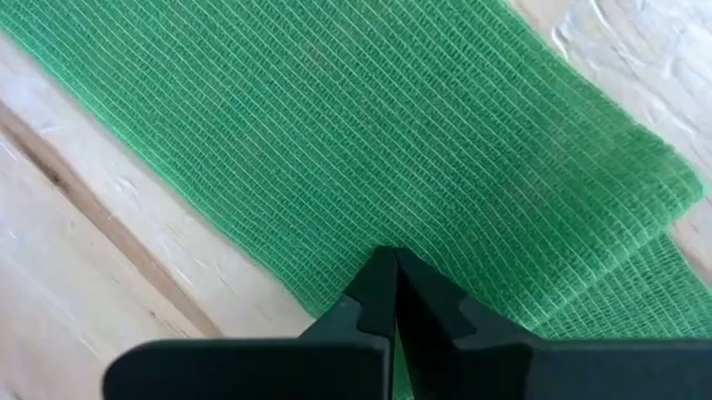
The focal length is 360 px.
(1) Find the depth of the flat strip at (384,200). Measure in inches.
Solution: 4.0 inches
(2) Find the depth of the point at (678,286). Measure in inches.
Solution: 3.7 inches
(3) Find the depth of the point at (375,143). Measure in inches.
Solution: 3.9 inches
